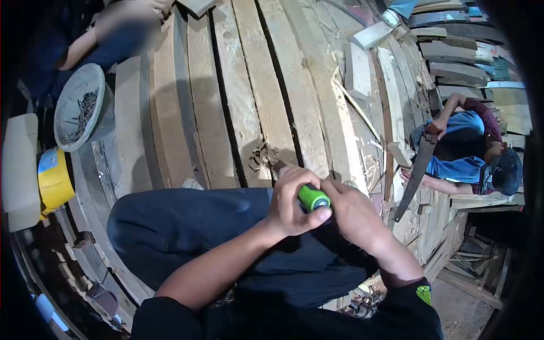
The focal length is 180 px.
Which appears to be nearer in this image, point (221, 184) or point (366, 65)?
point (221, 184)

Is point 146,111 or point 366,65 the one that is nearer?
point 146,111

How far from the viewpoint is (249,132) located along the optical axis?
445mm

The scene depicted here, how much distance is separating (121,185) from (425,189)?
1574 millimetres

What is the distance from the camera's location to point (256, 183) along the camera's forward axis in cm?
46.5

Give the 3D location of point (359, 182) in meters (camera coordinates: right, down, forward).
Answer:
(0.363, 0.034, 0.636)

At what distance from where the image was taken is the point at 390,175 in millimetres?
654

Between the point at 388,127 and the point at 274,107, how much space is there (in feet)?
1.812

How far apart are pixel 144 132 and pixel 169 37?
310mm

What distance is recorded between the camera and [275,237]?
266mm

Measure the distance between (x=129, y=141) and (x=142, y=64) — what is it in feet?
0.878

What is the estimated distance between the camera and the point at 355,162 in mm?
610

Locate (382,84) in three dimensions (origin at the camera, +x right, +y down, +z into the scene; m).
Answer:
(0.519, -0.410, 0.599)

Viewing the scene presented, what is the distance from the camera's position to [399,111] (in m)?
0.611

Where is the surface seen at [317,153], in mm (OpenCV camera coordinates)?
(135, -56, 479)

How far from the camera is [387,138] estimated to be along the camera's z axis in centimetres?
63.7

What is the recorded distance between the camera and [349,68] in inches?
21.36

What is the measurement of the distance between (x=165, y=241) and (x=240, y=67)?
448 millimetres

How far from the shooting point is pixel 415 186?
20.00 inches

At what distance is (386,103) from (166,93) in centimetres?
84.3

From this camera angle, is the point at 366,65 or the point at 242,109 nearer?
the point at 242,109
